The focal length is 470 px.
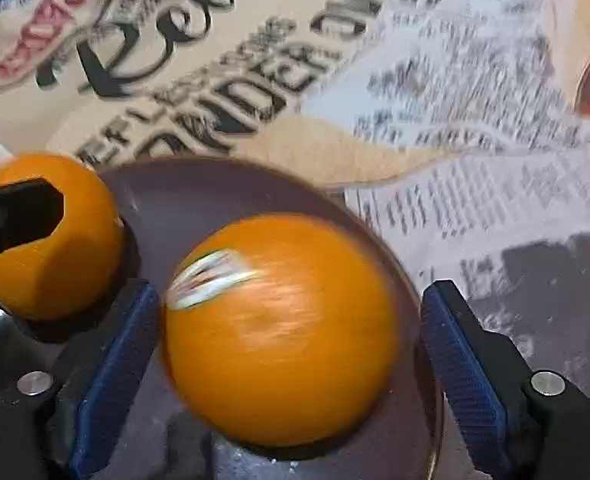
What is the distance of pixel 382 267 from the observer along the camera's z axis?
0.16 meters

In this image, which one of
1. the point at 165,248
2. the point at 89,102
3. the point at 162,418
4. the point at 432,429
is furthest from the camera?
the point at 89,102

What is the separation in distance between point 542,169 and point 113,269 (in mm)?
191

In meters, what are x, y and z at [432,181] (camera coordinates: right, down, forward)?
(0.059, -0.024, 0.197)

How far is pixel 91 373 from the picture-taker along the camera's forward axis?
79mm

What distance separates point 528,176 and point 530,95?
68 millimetres

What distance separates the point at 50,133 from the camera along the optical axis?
0.23 metres

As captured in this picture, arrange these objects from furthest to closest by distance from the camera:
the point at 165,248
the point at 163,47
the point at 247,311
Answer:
the point at 163,47 > the point at 165,248 > the point at 247,311

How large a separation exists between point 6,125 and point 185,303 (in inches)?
7.93

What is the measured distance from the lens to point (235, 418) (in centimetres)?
11.0

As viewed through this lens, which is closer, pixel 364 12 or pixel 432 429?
pixel 432 429

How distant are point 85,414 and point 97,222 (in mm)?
101

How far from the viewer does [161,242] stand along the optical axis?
0.18 meters

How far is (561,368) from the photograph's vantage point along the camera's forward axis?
0.14 meters

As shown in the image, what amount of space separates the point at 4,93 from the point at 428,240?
0.27 m

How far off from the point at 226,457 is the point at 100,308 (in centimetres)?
7.5

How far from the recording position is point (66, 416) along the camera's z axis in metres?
0.07

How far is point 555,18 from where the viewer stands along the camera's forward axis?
27.9cm

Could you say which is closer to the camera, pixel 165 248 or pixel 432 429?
pixel 432 429

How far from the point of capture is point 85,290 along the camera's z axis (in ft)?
0.52

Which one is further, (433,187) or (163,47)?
(163,47)

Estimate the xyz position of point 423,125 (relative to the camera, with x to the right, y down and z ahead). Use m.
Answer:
(0.066, -0.058, 0.232)

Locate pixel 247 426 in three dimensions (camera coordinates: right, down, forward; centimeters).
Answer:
(-1.2, 4.6, 11.1)
